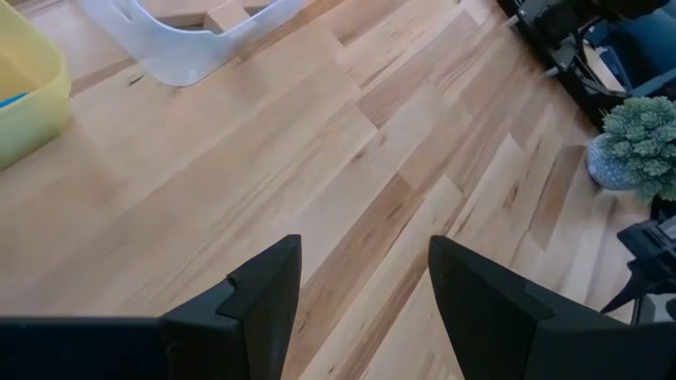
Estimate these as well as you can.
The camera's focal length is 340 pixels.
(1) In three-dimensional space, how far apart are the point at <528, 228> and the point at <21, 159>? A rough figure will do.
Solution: 49 centimeters
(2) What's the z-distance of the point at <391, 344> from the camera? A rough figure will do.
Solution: 30 centimeters
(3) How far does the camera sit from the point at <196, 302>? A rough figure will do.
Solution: 6 centimeters
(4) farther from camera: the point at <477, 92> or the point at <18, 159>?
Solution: The point at <477, 92>
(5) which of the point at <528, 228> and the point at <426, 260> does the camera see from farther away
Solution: The point at <528, 228>
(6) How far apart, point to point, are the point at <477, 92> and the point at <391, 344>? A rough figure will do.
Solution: 34 centimeters
